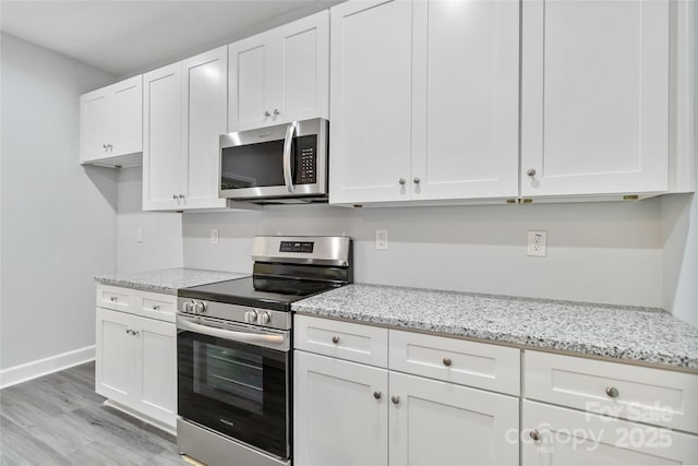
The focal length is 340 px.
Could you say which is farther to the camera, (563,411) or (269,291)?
(269,291)

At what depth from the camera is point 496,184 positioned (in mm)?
1469

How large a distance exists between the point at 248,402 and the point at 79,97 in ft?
10.6

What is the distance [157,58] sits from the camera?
3092mm

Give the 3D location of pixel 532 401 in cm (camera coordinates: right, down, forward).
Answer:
(61, 55, 113)

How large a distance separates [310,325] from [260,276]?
0.92 meters

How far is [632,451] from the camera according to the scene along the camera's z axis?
101 cm

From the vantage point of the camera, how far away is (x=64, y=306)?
310cm

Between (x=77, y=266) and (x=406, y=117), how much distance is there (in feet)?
10.9

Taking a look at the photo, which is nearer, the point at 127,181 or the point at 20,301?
the point at 20,301

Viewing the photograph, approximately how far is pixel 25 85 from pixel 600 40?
12.9ft

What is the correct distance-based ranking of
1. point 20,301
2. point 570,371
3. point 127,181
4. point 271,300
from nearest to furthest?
point 570,371 < point 271,300 < point 20,301 < point 127,181

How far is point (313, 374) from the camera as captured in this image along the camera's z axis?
4.98 feet

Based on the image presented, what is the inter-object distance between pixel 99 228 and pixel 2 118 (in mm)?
1114

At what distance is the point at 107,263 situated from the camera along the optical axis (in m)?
3.41

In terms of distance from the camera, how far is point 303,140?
73.6 inches

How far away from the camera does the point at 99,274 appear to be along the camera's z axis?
334 centimetres

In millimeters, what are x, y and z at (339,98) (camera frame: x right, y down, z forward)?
(-49, -709, 1806)

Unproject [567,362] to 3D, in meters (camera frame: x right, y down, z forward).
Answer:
(0.69, 0.41, 1.08)

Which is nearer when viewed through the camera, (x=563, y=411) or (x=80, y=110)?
(x=563, y=411)

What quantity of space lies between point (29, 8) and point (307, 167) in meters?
2.34

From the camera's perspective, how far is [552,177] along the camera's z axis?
138 centimetres

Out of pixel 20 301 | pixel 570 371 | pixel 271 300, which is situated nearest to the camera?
pixel 570 371
